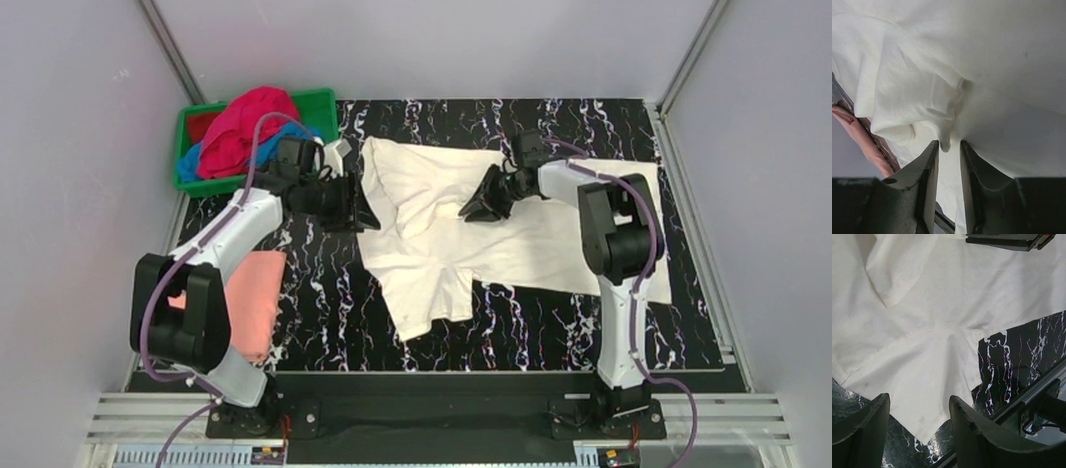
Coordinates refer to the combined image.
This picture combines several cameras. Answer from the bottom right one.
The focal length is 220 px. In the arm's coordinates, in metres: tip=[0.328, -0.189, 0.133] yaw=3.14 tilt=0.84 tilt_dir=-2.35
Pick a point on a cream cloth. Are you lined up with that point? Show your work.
Cream cloth: at (910, 347)
Going straight down, the gripper lands at: (854, 362)
Error right in the image ~ 0.073 m
Error up in the image ~ 0.008 m
Image right, in the arm's axes = (cos(yaw), sin(yaw)) = (cos(3.14), sin(3.14)) = (-1.000, 0.002)
Image up, in the arm's axes = (-sin(yaw), cos(yaw)) = (-0.002, -1.000)
Move = error right * image right + error up * image up = 0.073 * (-1.000, 0.002) + 0.008 * (-0.002, -1.000) = (-0.073, -0.008) m
Goal = tip + move = (0.328, -0.189) + (-0.073, -0.008) = (0.255, -0.197) m
Length of the move = sqrt((-0.073)**2 + (-0.008)**2) = 0.073 m
Lined up (within 0.02 m)? 0.073 >= 0.02, so no
